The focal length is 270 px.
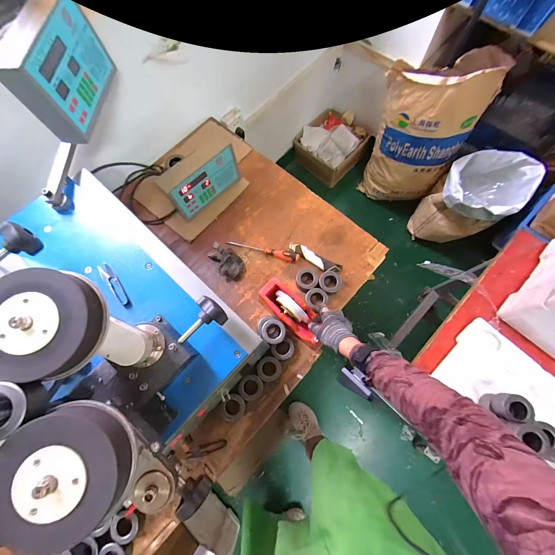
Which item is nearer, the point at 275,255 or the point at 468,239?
the point at 275,255

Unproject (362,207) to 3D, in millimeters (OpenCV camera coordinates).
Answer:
(493, -410, 1550)

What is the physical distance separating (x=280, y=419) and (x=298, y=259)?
2.704 ft

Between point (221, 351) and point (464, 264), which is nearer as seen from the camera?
point (221, 351)

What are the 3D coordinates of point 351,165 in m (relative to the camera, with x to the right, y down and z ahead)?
(0.408, -0.624, 1.478)

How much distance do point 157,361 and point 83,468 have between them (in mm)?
180

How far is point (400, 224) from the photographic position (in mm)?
1458

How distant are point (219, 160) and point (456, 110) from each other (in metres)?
0.914

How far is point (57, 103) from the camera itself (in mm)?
479

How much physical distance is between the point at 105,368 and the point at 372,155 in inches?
56.24

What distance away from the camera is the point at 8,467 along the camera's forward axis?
0.279m

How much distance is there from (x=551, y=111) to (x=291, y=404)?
2.231 m

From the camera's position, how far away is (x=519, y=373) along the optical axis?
0.635m

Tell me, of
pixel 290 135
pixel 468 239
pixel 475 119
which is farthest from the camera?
pixel 290 135

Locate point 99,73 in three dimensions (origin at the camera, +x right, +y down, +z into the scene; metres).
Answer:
(-0.383, -0.439, 0.572)

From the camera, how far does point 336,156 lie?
139.4cm

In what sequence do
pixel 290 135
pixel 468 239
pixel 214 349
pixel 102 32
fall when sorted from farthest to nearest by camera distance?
pixel 290 135 > pixel 468 239 > pixel 102 32 > pixel 214 349

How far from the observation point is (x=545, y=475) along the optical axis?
22.8 cm

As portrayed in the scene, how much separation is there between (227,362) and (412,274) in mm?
1201

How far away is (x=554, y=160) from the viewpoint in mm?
1170

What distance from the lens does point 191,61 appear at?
791 mm

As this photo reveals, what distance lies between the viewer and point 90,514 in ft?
0.914

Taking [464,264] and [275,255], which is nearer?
[275,255]
